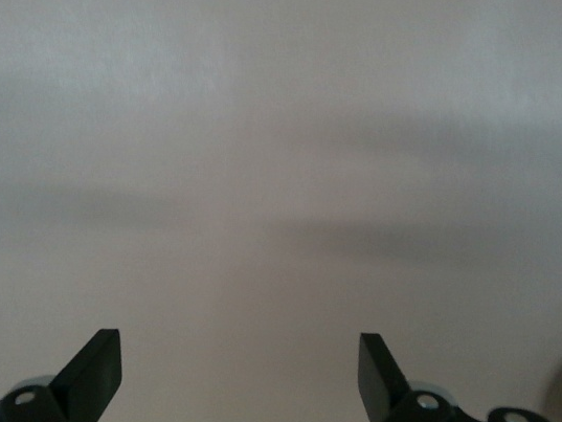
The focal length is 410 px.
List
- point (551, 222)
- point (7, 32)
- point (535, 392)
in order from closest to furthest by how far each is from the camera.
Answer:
point (7, 32) < point (551, 222) < point (535, 392)

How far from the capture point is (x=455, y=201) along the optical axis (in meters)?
0.358

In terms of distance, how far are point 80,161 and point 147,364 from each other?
0.682ft

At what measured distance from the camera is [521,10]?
1.040 ft

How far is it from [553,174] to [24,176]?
0.460 m

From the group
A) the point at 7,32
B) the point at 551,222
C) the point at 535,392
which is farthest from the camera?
the point at 535,392

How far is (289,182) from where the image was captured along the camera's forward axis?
0.351m

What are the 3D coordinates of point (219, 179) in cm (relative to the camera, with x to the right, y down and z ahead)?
(-5.4, -2.7, 35.1)

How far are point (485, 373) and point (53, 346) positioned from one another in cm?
42.5

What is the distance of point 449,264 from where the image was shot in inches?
14.70

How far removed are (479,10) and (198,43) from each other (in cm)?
22.4

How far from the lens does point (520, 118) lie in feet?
1.113

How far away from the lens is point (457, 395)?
1.351ft

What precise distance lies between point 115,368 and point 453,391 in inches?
14.60

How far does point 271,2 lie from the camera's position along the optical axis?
31.3cm

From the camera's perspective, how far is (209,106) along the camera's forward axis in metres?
0.334

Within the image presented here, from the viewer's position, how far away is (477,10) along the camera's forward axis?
317 millimetres

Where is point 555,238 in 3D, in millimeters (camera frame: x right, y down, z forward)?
(243, 24, 367)

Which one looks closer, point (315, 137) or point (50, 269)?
point (315, 137)

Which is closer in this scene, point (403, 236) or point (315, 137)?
point (315, 137)

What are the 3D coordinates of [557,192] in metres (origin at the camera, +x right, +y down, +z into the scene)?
(0.238, -0.017, 0.356)

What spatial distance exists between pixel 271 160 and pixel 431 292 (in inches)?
7.56

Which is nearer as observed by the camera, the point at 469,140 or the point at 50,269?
the point at 469,140
